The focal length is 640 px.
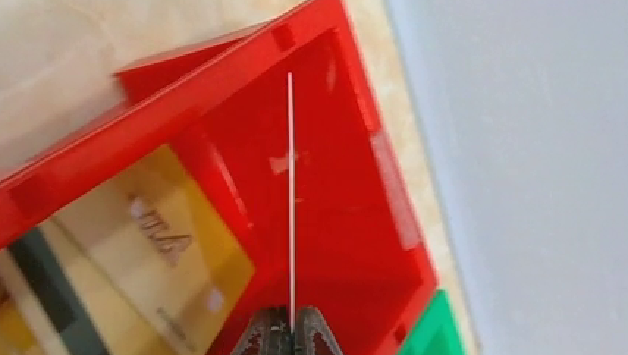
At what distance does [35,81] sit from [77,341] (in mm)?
86

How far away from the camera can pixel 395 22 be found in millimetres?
388

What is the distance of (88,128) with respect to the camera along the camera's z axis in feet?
0.71

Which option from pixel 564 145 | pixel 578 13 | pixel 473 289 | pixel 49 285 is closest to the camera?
pixel 49 285

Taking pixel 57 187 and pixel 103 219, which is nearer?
pixel 57 187

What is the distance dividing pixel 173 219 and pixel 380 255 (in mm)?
79

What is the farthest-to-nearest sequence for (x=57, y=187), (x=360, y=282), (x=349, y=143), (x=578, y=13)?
(x=578, y=13) → (x=360, y=282) → (x=349, y=143) → (x=57, y=187)

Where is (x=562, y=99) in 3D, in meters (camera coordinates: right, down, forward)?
(0.142, -0.044, 0.368)

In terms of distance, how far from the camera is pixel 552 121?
377 mm

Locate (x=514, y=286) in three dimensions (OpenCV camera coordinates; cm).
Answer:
(14.1, 7.7, 44.3)

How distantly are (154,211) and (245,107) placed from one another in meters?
0.05

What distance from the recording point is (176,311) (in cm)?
23.5

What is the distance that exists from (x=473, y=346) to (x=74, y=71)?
33.9cm

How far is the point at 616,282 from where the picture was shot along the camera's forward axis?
396 millimetres

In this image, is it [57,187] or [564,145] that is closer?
[57,187]

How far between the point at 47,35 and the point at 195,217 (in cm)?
8.3

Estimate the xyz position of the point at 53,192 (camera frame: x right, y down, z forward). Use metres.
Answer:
(-0.053, 0.003, 0.128)

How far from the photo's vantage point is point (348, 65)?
0.21m

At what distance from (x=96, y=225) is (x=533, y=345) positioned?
353 millimetres

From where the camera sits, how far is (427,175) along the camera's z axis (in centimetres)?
40.7

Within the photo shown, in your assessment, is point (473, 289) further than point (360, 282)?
Yes

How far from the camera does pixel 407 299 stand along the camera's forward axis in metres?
0.23

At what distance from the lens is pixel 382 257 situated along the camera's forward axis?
239 millimetres
